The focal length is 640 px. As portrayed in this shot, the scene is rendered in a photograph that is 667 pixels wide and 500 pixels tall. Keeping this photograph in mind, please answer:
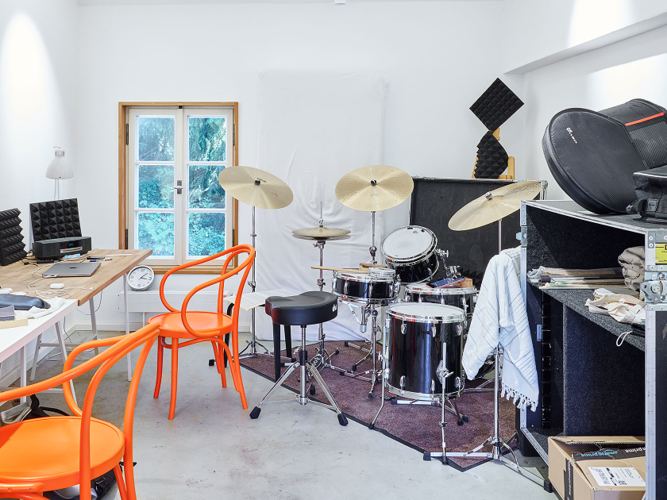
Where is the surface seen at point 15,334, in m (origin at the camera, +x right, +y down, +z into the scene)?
(-1.17, 0.31, 2.33)

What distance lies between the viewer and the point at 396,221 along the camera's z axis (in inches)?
213

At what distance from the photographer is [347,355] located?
4.91 meters

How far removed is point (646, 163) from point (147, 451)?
2.58 meters

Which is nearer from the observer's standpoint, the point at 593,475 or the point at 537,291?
the point at 593,475

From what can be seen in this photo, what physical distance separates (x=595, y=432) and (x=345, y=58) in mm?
3615

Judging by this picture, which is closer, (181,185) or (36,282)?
(36,282)

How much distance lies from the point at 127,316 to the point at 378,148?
7.70 feet

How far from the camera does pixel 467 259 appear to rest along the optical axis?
15.6 feet

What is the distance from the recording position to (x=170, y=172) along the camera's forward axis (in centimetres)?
551

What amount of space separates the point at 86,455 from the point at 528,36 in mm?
4069

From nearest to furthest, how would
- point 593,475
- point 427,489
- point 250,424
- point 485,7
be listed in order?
point 593,475, point 427,489, point 250,424, point 485,7

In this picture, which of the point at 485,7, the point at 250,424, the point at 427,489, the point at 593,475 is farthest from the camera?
the point at 485,7

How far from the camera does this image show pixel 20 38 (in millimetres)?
4231

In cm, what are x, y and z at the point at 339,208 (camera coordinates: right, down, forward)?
(5, -34, 526)

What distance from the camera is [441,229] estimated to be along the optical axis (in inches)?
193

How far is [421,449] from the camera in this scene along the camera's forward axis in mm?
3262

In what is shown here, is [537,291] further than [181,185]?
No

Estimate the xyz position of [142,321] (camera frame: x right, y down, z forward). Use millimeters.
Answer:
(-1642, 617, 5492)

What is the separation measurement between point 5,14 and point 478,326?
345 centimetres

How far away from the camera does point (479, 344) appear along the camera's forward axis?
117 inches

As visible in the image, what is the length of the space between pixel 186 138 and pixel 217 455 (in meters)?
3.12

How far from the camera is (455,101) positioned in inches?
210
